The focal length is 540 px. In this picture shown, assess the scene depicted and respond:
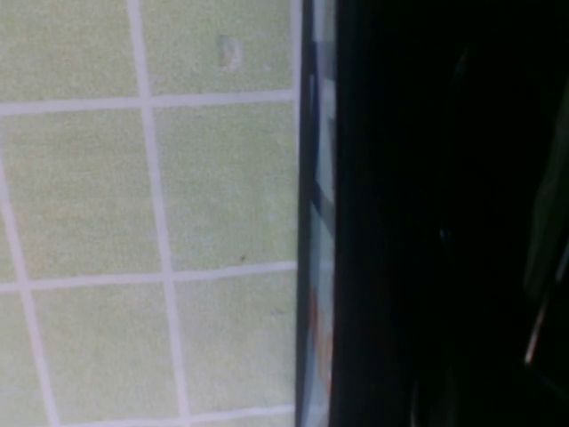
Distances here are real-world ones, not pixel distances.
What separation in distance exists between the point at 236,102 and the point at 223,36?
1.6 centimetres

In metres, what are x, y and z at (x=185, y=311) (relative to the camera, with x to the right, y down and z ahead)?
(-0.028, 0.025, 0.155)

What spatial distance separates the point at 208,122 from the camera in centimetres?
14.0

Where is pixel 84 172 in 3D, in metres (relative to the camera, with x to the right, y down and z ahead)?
(-0.052, -0.014, 0.142)

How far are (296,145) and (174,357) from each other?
7.2cm

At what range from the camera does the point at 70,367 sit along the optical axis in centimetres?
15.8

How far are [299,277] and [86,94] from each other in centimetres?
7.4

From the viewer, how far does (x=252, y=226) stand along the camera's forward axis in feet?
0.489

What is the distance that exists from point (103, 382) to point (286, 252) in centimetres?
6.7

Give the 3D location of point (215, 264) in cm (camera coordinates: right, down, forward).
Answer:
(-1.9, 1.1, 15.2)

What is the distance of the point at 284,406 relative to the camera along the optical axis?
167 mm

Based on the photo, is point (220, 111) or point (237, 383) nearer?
point (220, 111)

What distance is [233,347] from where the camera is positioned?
16.0 cm

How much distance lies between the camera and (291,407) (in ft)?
0.548

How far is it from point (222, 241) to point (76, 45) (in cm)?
6.1

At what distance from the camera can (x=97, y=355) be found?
0.157 m

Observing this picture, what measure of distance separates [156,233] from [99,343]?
3.8 centimetres

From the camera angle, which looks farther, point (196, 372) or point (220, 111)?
point (196, 372)

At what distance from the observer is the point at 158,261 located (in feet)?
0.493

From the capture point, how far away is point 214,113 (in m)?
0.140
